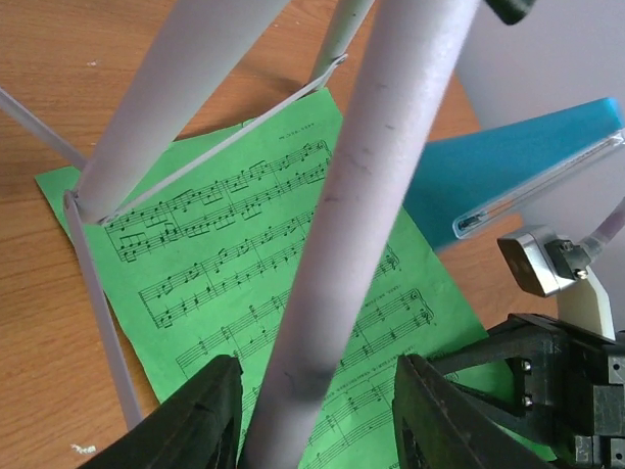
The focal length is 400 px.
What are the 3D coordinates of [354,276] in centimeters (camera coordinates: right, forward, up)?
(0.7, 6.4, -0.7)

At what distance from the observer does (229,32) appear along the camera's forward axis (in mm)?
93

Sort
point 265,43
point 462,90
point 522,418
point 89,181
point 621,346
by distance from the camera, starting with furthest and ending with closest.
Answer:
point 462,90 > point 265,43 > point 522,418 > point 621,346 > point 89,181

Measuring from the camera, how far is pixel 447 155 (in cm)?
34.5

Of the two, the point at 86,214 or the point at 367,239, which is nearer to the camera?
the point at 367,239

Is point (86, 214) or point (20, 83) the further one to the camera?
point (20, 83)

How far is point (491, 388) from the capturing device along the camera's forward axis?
251 millimetres

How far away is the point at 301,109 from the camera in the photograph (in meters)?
0.32

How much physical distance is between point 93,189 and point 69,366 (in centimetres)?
9.7

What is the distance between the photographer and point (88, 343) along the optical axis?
0.20 meters

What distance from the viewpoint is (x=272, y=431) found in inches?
3.00

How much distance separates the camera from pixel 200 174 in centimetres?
27.0

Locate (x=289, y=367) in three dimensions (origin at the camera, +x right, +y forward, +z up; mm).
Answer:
(-4, 72, -24)

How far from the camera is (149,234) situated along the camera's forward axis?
23.7 centimetres

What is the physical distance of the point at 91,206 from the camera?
0.525 ft

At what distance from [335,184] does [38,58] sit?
251mm

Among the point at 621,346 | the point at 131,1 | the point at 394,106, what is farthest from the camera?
the point at 131,1

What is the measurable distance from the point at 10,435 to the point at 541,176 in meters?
0.36

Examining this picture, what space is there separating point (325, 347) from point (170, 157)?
8.93 inches

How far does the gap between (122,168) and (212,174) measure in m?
0.14

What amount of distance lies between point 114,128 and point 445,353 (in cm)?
22.7

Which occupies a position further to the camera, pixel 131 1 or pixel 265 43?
pixel 265 43

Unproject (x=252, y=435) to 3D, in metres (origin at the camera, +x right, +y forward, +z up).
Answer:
(-0.012, 0.080, -0.041)
